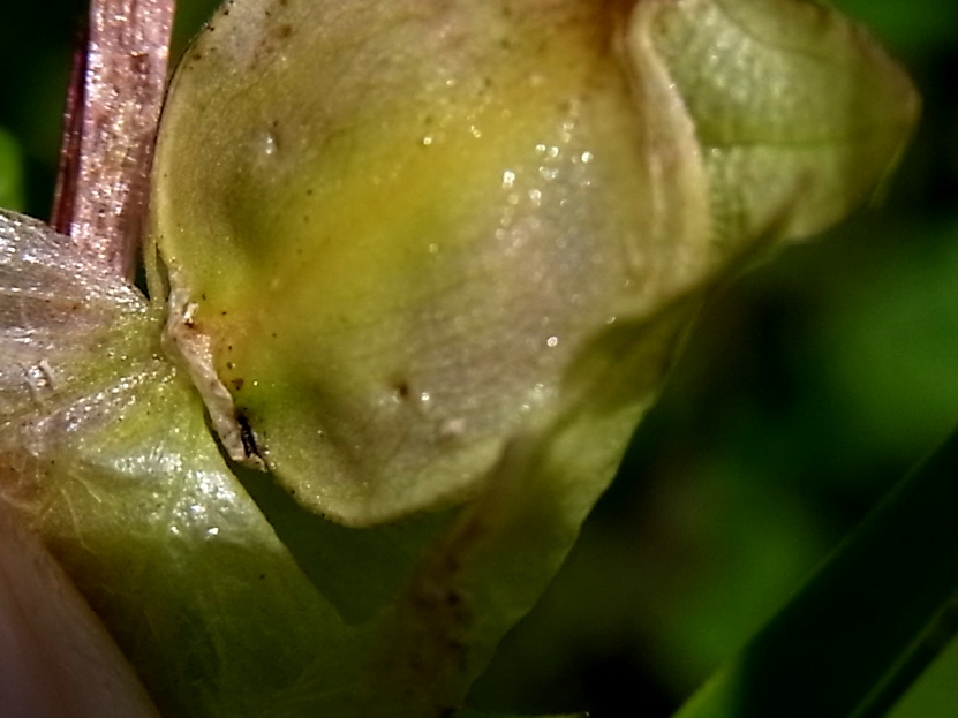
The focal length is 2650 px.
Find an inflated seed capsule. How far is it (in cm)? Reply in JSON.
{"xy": [484, 171], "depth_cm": 4.3}
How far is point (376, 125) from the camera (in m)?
0.044
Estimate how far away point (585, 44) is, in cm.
4.3
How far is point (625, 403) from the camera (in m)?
0.043
